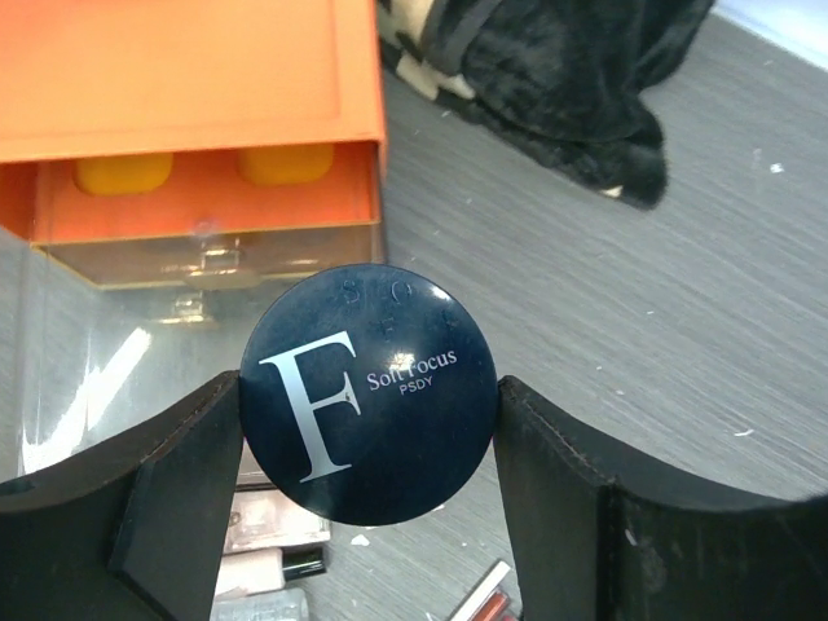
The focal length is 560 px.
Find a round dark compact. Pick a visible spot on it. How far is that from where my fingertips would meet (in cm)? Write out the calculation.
Where the fingertips would meet: pixel (366, 385), depth ≈ 14.9 cm
Round dark compact: pixel (369, 391), depth ≈ 12.8 cm
Forward = object depth - fingertip depth = 12.8 - 14.9 = -2.1 cm
Right of the fingertips ≈ 0.1 cm
Down from the fingertips ≈ -0.1 cm
Distance = √(forward² + right² + down²) = √((-2.1)² + 0.1² + (-0.1)²) = 2.1 cm
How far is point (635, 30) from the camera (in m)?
0.347
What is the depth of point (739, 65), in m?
0.455
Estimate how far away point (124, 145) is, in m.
0.188
